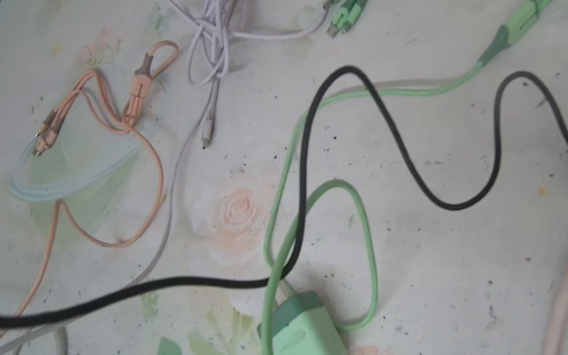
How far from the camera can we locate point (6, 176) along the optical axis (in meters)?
0.523

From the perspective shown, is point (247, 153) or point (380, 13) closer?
point (380, 13)

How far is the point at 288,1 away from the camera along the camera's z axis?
1.087ft

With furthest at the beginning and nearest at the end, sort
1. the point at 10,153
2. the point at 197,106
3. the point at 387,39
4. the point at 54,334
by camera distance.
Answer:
the point at 10,153 > the point at 54,334 > the point at 197,106 > the point at 387,39

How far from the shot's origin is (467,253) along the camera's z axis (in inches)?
7.83

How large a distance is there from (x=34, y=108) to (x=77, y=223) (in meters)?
0.196

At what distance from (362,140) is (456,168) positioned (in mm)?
67

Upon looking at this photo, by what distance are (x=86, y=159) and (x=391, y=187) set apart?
0.346 metres

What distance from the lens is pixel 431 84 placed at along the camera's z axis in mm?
239

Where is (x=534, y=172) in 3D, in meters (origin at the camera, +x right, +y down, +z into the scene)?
(0.141, -0.002, 0.191)

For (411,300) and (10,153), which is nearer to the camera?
(411,300)

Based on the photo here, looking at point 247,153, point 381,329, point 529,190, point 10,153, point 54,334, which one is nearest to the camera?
point 529,190

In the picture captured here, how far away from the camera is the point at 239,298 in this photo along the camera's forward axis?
27.9 cm

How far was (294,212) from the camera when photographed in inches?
10.68

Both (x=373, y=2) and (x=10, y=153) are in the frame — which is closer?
(x=373, y=2)

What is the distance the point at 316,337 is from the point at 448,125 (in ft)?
0.481

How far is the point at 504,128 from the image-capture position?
206 millimetres

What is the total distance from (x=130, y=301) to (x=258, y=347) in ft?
0.472

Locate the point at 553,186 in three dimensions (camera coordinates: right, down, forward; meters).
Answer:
(0.147, 0.004, 0.184)

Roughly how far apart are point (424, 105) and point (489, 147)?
0.162 ft

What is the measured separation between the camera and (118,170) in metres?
0.400

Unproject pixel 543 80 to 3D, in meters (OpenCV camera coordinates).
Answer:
(0.151, -0.052, 0.201)

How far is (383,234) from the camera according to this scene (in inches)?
9.03
